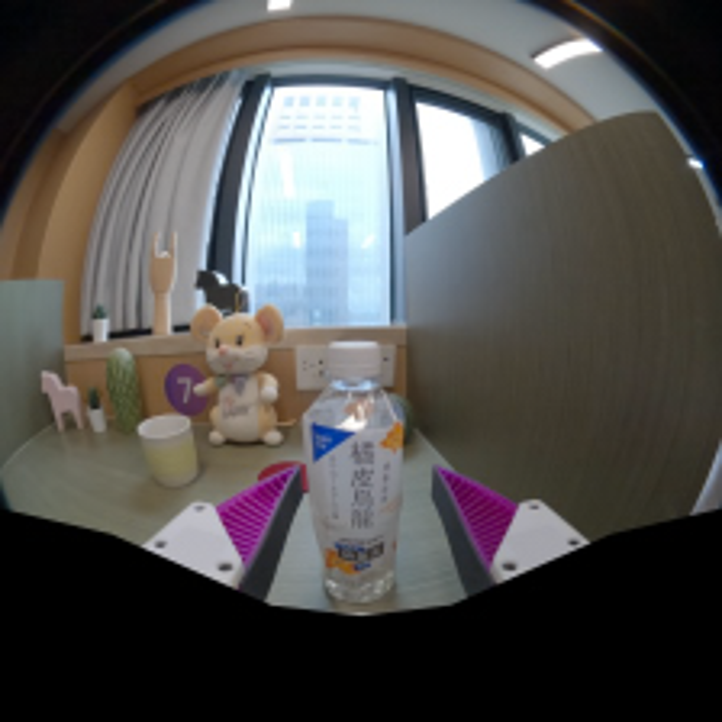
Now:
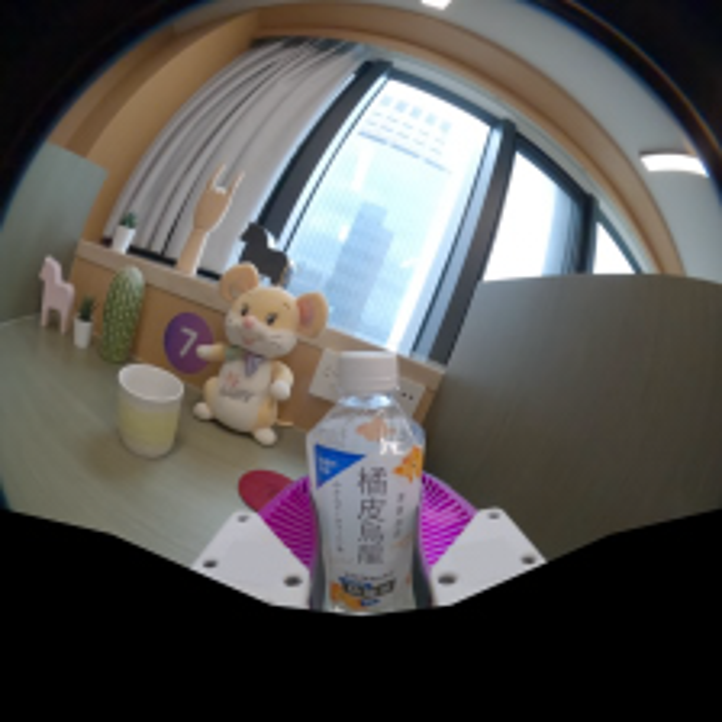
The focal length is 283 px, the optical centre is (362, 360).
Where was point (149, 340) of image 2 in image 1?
[155, 401]
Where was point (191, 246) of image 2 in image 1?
[159, 311]
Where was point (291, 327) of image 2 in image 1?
[258, 340]
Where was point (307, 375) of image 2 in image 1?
[290, 374]
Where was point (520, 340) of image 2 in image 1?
[446, 271]
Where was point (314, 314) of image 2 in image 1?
[271, 322]
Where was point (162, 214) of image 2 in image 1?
[125, 294]
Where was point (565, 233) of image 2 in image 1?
[494, 157]
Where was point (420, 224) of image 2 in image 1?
[353, 204]
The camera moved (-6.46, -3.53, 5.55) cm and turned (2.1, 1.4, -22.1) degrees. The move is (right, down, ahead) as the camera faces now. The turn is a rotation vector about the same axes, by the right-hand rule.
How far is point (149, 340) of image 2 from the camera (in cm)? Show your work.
In image 1: (155, 401)
Lens distortion: too large to triangulate
Depth by eye ≈ 45.8 cm
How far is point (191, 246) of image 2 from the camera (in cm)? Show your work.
In image 1: (159, 311)
Lens distortion: too large to triangulate
Depth by eye ≈ 51.9 cm
